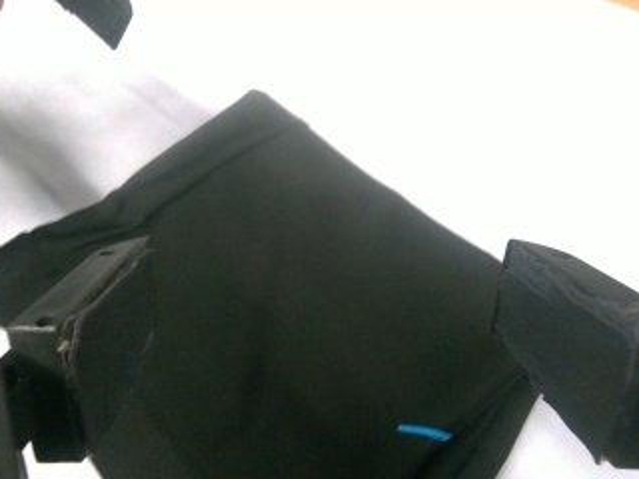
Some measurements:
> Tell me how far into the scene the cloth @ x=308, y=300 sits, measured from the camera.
19.8 cm
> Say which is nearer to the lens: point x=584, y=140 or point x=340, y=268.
point x=340, y=268
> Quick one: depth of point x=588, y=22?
33.4 cm
